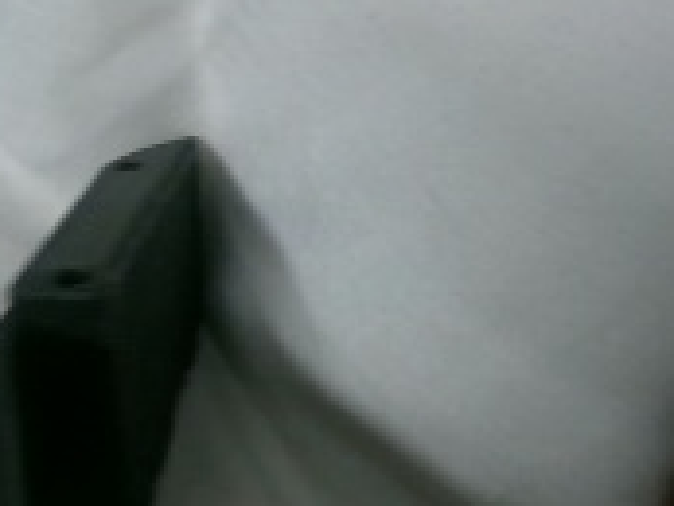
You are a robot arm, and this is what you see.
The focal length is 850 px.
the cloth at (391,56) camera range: 0.090 metres
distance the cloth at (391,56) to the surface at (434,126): 0.010 metres
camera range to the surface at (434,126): 0.087 metres
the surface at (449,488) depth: 0.082 metres
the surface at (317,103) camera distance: 0.094 metres
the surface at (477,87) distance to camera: 0.085 metres
